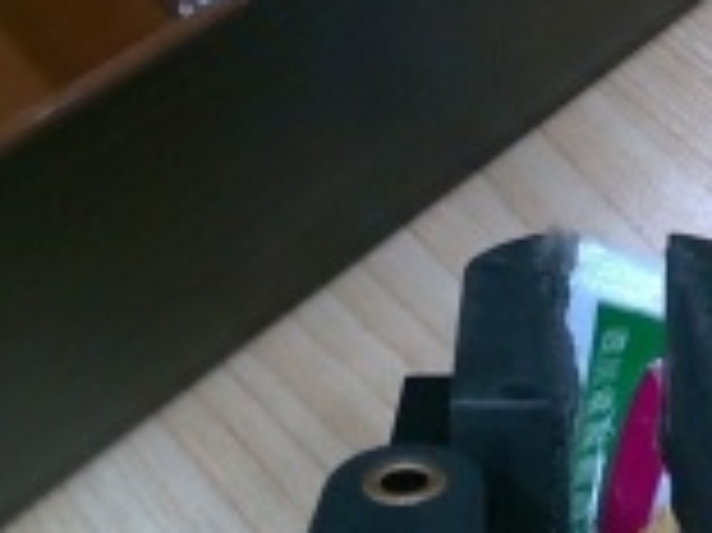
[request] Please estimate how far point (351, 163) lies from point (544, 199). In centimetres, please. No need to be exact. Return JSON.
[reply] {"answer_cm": 4}
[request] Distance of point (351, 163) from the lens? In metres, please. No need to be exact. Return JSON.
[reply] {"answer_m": 0.13}
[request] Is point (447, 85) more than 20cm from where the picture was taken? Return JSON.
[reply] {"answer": false}
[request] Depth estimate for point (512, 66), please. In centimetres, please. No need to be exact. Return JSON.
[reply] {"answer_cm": 14}
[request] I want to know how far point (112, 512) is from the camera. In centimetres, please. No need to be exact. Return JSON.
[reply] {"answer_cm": 14}
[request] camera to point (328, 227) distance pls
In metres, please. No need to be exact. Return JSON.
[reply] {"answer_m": 0.14}
